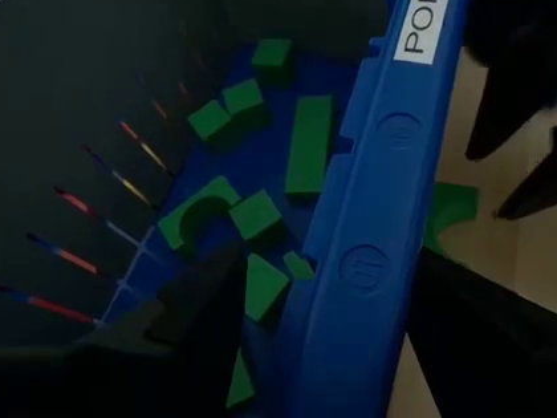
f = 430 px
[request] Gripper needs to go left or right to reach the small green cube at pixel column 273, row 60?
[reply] Left
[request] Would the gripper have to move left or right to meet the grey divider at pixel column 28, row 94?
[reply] Left
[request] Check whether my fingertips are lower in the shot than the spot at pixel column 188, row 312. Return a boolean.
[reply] False
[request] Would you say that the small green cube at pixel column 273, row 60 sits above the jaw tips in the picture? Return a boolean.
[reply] True
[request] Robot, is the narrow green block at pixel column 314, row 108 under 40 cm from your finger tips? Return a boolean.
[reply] True
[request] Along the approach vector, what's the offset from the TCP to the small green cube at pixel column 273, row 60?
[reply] 0.234 m
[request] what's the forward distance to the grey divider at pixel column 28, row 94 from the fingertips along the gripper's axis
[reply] 0.116 m
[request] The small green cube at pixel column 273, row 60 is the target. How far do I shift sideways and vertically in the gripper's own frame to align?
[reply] 0.021 m left / 0.032 m up
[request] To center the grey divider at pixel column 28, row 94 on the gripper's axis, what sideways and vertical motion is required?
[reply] 0.138 m left / 0.025 m up
